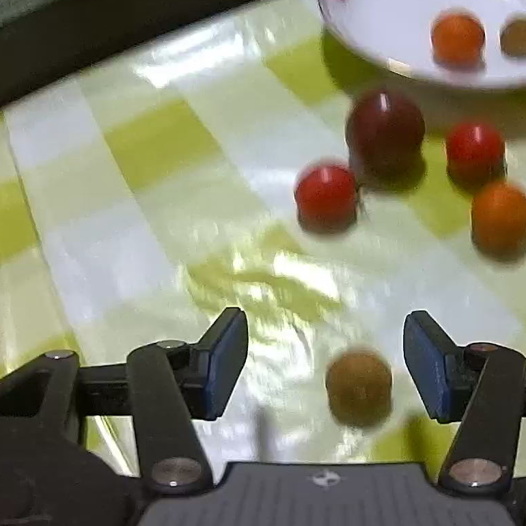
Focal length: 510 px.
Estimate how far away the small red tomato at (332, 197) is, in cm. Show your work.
Physical size ≈ 2.9 cm
Endpoints: (294, 197), (356, 197)
Apparent size = 356 − 294 = 62 px
Depth = focal length × physical size / apparent size = 510 × 2.9 / 62 = 23.9 cm
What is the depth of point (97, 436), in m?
0.174
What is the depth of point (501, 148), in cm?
24.8
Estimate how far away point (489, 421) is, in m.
0.073
